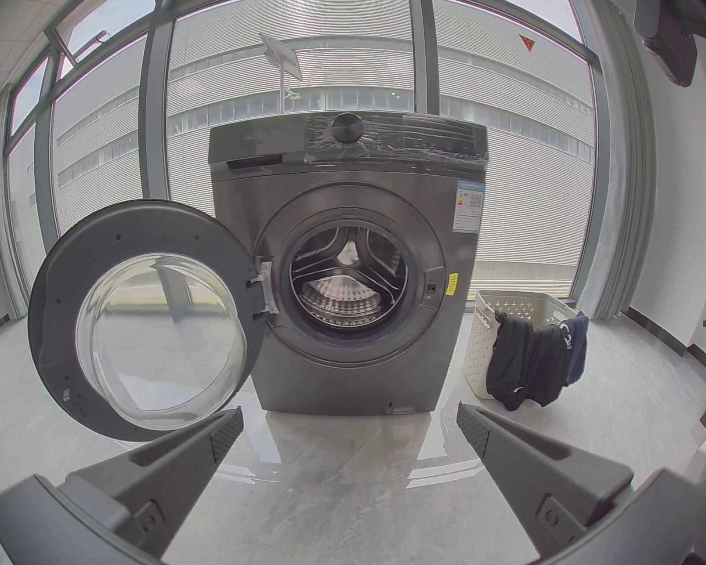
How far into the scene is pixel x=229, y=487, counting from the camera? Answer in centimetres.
42.4 cm
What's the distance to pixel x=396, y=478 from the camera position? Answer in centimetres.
48.7 cm
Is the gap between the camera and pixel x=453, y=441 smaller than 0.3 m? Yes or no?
no
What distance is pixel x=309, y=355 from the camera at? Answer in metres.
0.581 m
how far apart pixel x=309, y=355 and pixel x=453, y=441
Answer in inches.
20.8 in
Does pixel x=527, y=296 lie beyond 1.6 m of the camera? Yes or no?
no
